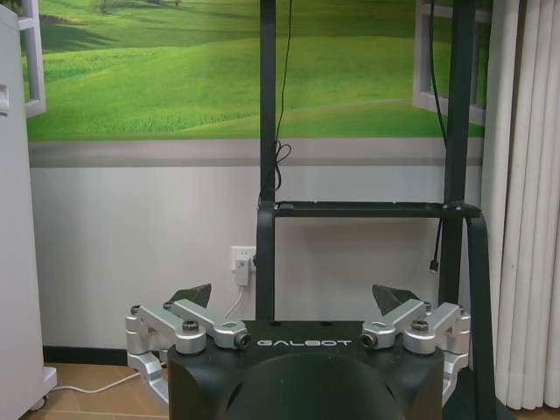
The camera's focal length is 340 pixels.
Question: Can you see whether the wall socket seen at (241, 252) or the surface at (265, 256) is farther from the camera?
Options: the wall socket seen at (241, 252) | the surface at (265, 256)
Answer: the wall socket seen at (241, 252)

Question: Compute the norm of the vector from the wall socket seen at (241, 252) to the surface at (157, 101).
Options: 105.0 centimetres | 54.9 centimetres | 201.0 centimetres | 28.7 centimetres
Answer: 54.9 centimetres

Question: Give me the direct distance from the surface at (507, 201) to the surface at (141, 191).
Options: 108.6 centimetres | 237.1 centimetres | 517.7 centimetres
Answer: 108.6 centimetres

Question: What's the depth of the surface at (117, 325) in this frame?
Options: 117.7 centimetres | 190.3 centimetres
Answer: 117.7 centimetres

Question: What's the distance between the surface at (117, 325) and the surface at (265, 256)?
Options: 297.0 centimetres | 142.3 centimetres | 32.7 centimetres | 68.2 centimetres
Answer: 68.2 centimetres

Question: depth check: the surface at (157, 101) vs the surface at (507, 201), which is farther
Options: the surface at (507, 201) | the surface at (157, 101)
Answer: the surface at (157, 101)

